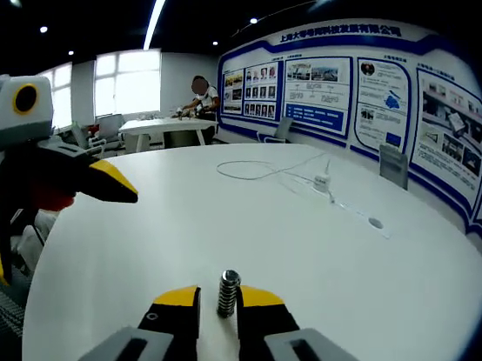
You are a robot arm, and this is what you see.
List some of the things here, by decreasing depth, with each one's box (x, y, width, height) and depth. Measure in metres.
1. gray office chair: [95, 114, 29, 37], 2.651 m
2. gray office chair: [257, 117, 36, 26], 2.407 m
3. gray office chair: [71, 122, 36, 36], 1.994 m
4. white desk: [119, 117, 98, 35], 1.763 m
5. white power adapter: [313, 160, 18, 34], 0.384 m

